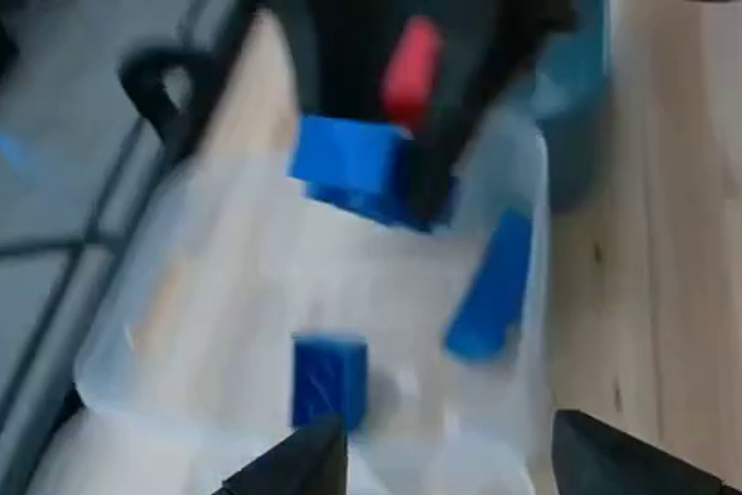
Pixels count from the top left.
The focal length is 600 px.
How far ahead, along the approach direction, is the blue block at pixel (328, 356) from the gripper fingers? 161mm
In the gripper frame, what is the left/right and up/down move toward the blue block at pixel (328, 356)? Left by 41mm / down by 48mm
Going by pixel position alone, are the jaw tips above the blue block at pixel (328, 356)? No
